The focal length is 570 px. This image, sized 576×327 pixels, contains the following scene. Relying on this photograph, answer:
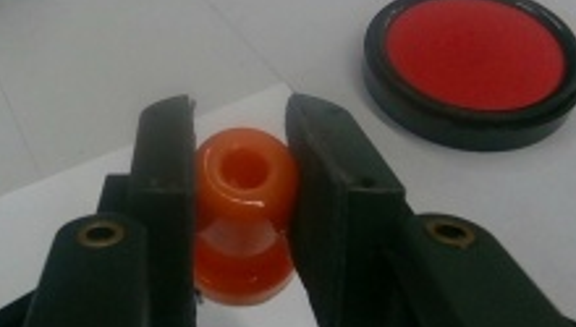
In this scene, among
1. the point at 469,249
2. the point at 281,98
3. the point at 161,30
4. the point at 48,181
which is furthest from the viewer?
the point at 161,30

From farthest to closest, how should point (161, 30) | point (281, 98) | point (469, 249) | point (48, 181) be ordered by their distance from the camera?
point (161, 30)
point (281, 98)
point (48, 181)
point (469, 249)

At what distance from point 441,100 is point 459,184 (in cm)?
2.6

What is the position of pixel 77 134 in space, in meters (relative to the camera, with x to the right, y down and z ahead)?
(-0.075, -0.010, 0.194)

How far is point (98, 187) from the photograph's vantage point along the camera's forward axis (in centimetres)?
18.2

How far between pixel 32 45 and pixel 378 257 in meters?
0.196

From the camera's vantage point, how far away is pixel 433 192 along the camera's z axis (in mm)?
184

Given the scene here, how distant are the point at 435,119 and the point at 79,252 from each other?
14.3 cm

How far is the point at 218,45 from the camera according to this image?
0.721 ft

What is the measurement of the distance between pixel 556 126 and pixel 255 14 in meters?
0.114

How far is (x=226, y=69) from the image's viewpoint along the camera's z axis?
0.699ft

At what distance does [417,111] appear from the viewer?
18.7 cm

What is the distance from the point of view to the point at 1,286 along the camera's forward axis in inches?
6.34

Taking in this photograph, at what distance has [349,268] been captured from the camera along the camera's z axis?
74mm

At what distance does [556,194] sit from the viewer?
184mm

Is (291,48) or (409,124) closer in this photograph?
(409,124)

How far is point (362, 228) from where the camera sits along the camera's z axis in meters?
0.074

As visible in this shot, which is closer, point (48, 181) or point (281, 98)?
point (48, 181)

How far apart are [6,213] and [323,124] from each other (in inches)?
5.24

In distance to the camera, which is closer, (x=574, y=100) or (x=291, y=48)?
(x=574, y=100)

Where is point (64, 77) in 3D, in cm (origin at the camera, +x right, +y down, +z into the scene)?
(-8.7, -3.4, 21.0)

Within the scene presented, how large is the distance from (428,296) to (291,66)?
15.7 centimetres

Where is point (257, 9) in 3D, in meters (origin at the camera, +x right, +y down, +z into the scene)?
(-0.013, -0.064, 0.233)
